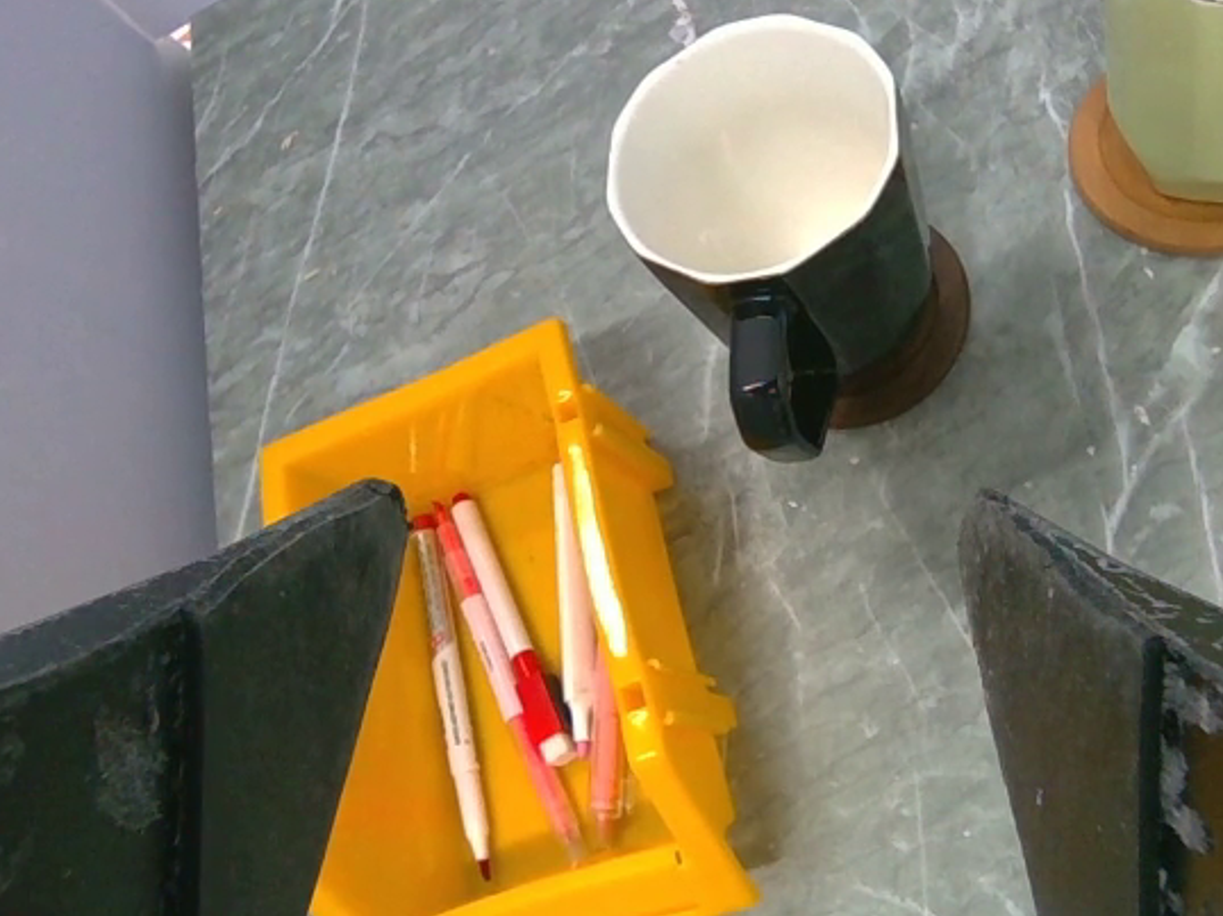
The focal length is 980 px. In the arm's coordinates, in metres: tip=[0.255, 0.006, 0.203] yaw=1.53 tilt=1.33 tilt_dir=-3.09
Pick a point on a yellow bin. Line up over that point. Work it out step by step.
Yellow bin: at (473, 430)
Spot straight below the gripper: (898, 675)
Error right in the picture ≈ -0.135 m
Error up in the picture ≈ 0.082 m
Picture right, in the arm's axes = (cos(yaw), sin(yaw)) = (cos(1.53), sin(1.53)) = (0.041, 0.999)
Picture up, in the arm's axes = (-sin(yaw), cos(yaw)) = (-0.999, 0.041)
Move = error right × picture right + error up × picture up = -0.135 × (0.041, 0.999) + 0.082 × (-0.999, 0.041) = (-0.087, -0.132) m
Target = tip + move = (0.255, 0.006) + (-0.087, -0.132) = (0.168, -0.126) m
Distance to move = √((-0.087)² + (-0.132)²) = 0.158 m
Lined up to begin with (within 0.02 m)? 0.158 ≥ 0.02, so no
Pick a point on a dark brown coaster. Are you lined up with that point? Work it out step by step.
Dark brown coaster: at (889, 389)
Spot straight below the gripper: (898, 675)
Error right in the picture ≈ 0.005 m
Error up in the picture ≈ 0.096 m
Picture right, in the arm's axes = (cos(yaw), sin(yaw)) = (cos(1.53), sin(1.53)) = (0.041, 0.999)
Picture up, in the arm's axes = (-sin(yaw), cos(yaw)) = (-0.999, 0.041)
Move = error right × picture right + error up × picture up = 0.005 × (0.041, 0.999) + 0.096 × (-0.999, 0.041) = (-0.096, 0.009) m
Target = tip + move = (0.255, 0.006) + (-0.096, 0.009) = (0.159, 0.015) m
Distance to move = √((-0.096)² + 0.009²) = 0.096 m
Lined up (within 0.02 m)? 0.096 ≥ 0.02, so no
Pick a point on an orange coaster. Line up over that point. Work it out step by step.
Orange coaster: at (1203, 230)
Spot straight below the gripper: (898, 675)
Error right in the picture ≈ 0.113 m
Error up in the picture ≈ 0.139 m
Picture right, in the arm's axes = (cos(yaw), sin(yaw)) = (cos(1.53), sin(1.53)) = (0.041, 0.999)
Picture up, in the arm's axes = (-sin(yaw), cos(yaw)) = (-0.999, 0.041)
Move = error right × picture right + error up × picture up = 0.113 × (0.041, 0.999) + 0.139 × (-0.999, 0.041) = (-0.134, 0.119) m
Target = tip + move = (0.255, 0.006) + (-0.134, 0.119) = (0.121, 0.125) m
Distance to move = √((-0.134)² + 0.119²) = 0.179 m
Lined up to begin with (within 0.02 m)? 0.179 ≥ 0.02, so no
